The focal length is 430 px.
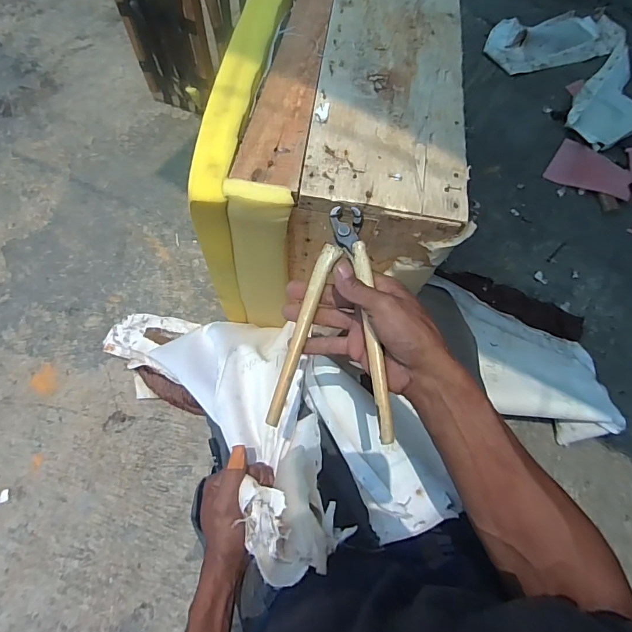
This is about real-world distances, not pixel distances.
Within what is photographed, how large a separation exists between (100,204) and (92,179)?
7.9 centimetres

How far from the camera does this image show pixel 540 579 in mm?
372

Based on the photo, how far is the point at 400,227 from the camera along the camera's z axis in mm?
445

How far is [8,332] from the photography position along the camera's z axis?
2.761ft

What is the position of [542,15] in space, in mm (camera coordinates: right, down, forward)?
(717, -954, 1241)

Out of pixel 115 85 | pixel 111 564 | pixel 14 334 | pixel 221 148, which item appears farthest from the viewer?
pixel 115 85

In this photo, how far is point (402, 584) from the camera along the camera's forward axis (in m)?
0.416

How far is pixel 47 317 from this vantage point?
2.818ft

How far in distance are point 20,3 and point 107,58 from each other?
1.161 feet

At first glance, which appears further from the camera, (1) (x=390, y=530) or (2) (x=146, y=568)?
(2) (x=146, y=568)

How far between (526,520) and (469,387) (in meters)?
0.109

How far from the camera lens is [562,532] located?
367mm

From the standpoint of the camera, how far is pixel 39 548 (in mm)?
743

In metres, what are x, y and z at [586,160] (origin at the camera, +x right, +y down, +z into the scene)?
(0.687, -0.403, 1.060)

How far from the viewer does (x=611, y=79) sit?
113.9cm

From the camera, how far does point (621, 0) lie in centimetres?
120.0

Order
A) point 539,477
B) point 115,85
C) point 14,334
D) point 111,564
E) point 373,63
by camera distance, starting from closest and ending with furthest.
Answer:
point 539,477 < point 373,63 < point 111,564 < point 14,334 < point 115,85

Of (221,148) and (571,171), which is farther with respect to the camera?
(571,171)

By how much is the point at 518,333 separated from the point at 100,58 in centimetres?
126.2

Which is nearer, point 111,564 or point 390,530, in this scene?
point 390,530

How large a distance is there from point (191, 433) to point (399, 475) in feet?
1.421

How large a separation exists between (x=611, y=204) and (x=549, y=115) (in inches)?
11.40

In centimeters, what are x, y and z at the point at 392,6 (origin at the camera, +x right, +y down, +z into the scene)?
(10.3, -42.0, 52.0)
